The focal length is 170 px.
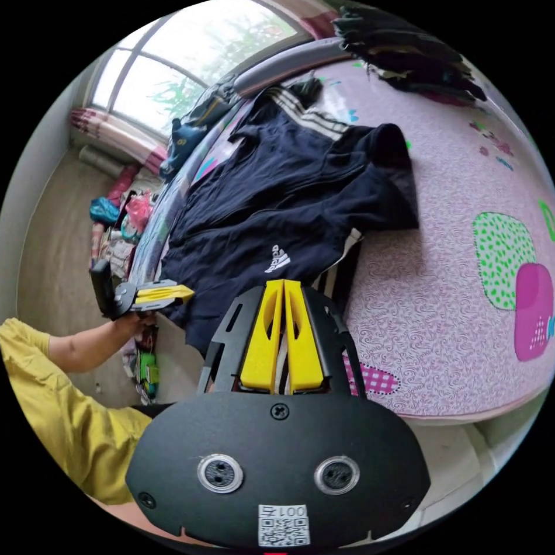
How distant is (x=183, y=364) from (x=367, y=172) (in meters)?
2.202

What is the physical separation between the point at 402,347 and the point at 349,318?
75 millimetres

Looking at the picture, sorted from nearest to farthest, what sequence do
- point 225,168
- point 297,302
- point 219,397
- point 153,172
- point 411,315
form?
point 219,397 < point 297,302 < point 411,315 < point 225,168 < point 153,172

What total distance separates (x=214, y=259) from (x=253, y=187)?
195 millimetres

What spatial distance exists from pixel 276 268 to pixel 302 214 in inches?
3.62

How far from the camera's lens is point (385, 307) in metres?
0.168

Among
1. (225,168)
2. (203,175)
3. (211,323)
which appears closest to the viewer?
(211,323)

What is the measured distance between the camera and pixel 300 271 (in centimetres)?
21.7

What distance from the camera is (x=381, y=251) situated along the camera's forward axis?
0.609 feet

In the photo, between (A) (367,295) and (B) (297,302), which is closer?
(B) (297,302)

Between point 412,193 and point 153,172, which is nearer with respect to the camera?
point 412,193

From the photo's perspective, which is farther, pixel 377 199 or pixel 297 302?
pixel 377 199

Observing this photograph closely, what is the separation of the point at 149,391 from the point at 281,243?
11.432 ft

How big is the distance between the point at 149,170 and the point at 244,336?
3.108 meters

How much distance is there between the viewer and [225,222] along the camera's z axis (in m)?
0.388

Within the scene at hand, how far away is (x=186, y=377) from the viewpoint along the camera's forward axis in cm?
152.8

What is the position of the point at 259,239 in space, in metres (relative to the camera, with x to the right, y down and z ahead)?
(-0.034, -0.070, 0.297)

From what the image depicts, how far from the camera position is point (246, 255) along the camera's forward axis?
12.26 inches

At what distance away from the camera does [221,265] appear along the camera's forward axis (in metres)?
0.347

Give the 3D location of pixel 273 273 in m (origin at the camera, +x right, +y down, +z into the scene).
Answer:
(-0.006, -0.006, 0.249)

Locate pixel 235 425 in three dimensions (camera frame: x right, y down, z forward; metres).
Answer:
(-0.014, 0.046, 0.038)

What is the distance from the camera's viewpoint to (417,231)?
0.160m

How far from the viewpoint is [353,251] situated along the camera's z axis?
209 millimetres
